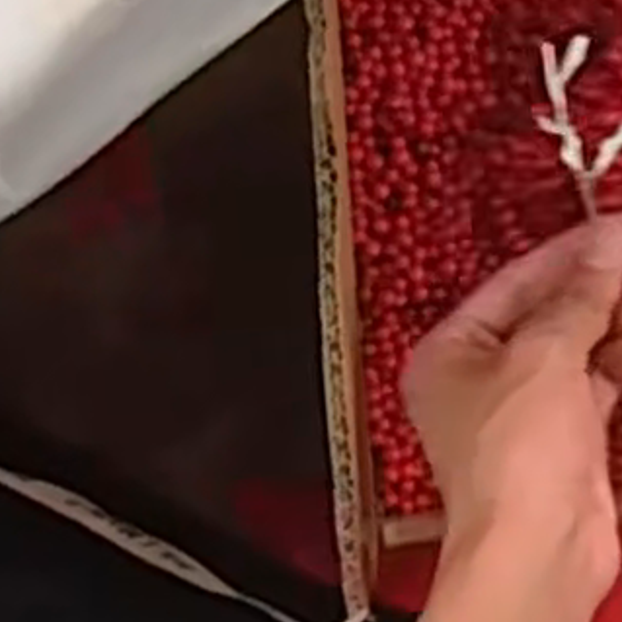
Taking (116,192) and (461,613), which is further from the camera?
(116,192)

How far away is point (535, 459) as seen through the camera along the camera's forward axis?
392mm

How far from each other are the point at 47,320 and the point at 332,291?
537 millimetres

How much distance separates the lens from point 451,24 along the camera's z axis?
1.884ft

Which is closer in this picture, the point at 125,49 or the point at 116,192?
the point at 125,49

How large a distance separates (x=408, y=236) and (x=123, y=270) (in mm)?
402

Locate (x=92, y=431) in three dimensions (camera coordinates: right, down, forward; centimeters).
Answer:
(-14.5, 8.1, 94.3)

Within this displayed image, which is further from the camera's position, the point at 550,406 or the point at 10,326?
the point at 10,326

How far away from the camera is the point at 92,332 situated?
942 millimetres

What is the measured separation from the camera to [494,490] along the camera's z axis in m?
0.390

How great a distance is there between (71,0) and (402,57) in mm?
326

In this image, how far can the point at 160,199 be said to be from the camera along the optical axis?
946 millimetres

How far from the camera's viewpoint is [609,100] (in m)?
0.540

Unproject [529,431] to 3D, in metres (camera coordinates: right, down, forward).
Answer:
(0.063, 0.035, 0.396)

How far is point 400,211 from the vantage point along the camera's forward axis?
57.7 centimetres

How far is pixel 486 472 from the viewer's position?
395mm

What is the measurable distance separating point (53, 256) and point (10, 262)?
28 mm

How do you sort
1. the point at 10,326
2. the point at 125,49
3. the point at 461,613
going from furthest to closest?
the point at 10,326 → the point at 125,49 → the point at 461,613

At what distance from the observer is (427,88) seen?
573 mm

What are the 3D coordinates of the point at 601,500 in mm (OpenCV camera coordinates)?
(88, 58, 417)

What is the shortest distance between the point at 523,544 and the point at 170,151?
60.4 centimetres

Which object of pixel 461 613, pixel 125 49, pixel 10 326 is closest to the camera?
pixel 461 613

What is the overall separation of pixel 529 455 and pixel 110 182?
59.0cm
